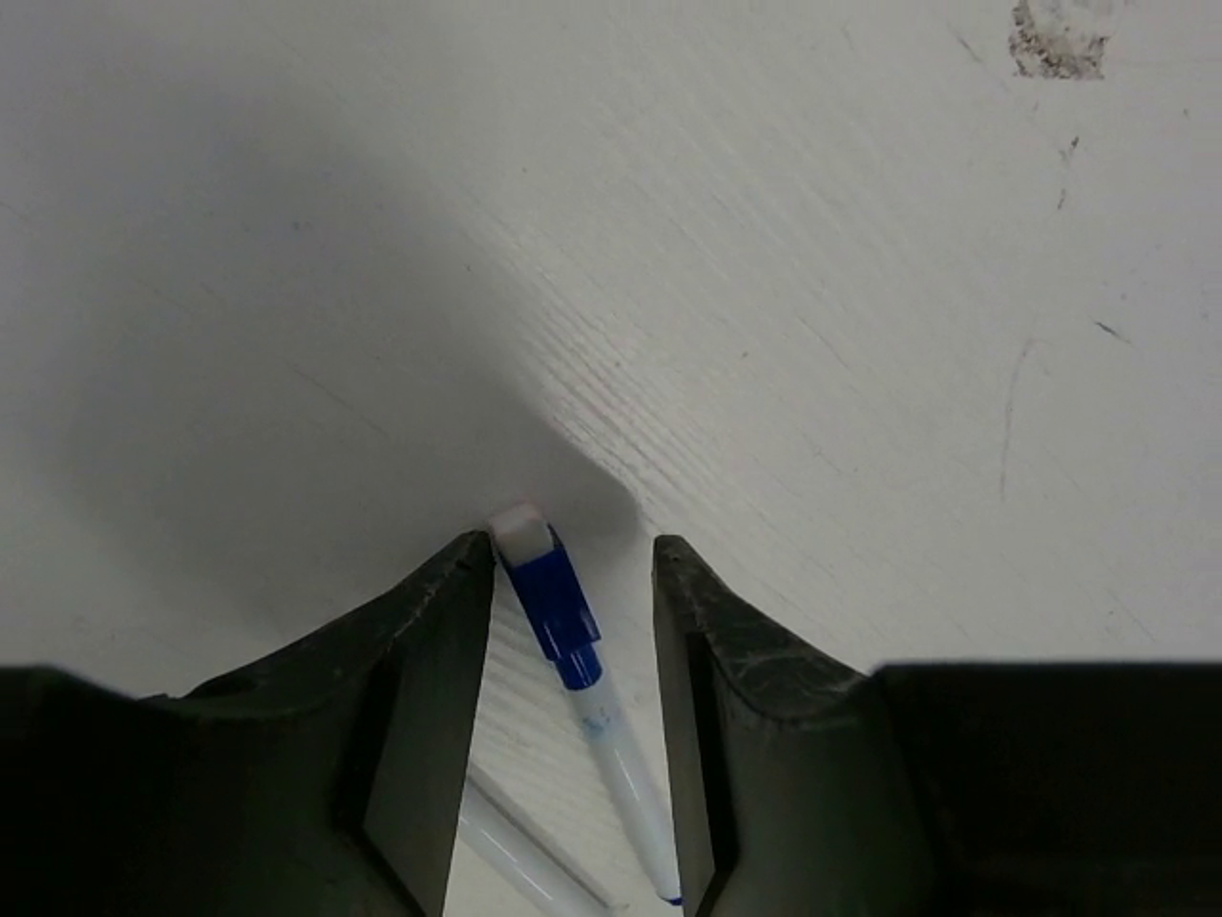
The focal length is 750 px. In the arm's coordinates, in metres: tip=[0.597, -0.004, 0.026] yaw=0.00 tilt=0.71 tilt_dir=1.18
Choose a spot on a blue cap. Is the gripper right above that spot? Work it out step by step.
Blue cap: pixel (548, 593)
Spot straight below the gripper: (569, 550)
Error right in the picture ≈ -0.005 m
Error up in the picture ≈ -0.007 m
Picture right, in the arm's axes = (cos(yaw), sin(yaw)) = (cos(0.00), sin(0.00)) = (1.000, 0.000)
Picture up, in the arm's axes = (-sin(yaw), cos(yaw)) = (0.000, 1.000)
Move = error right × picture right + error up × picture up = -0.005 × (1.000, 0.000) + (-0.007) × (0.000, 1.000) = (-0.005, -0.007) m
Target = tip + move = (0.597, -0.004) + (-0.005, -0.007) = (0.592, -0.011) m
Distance to move = √((-0.005)² + (-0.007)²) = 0.009 m
Lined up (within 0.02 m)? 0.009 < 0.02, so yes
